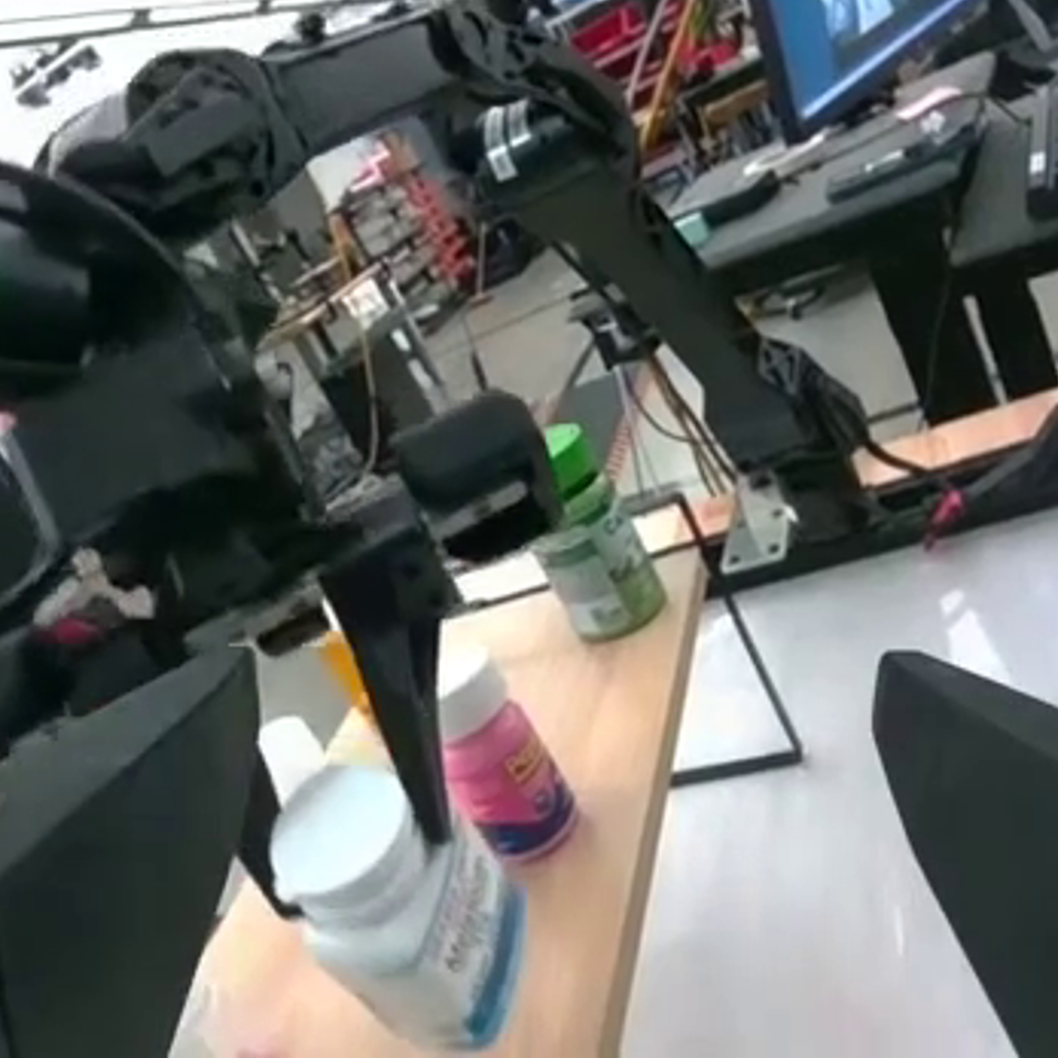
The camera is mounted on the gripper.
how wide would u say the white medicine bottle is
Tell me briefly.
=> Around 0.052 m across.
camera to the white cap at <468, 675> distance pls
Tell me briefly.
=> 0.340 m or so.
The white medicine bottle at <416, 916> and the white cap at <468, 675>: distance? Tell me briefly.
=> Approximately 0.099 m.
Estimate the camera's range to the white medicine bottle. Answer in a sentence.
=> I'd say 0.254 m.
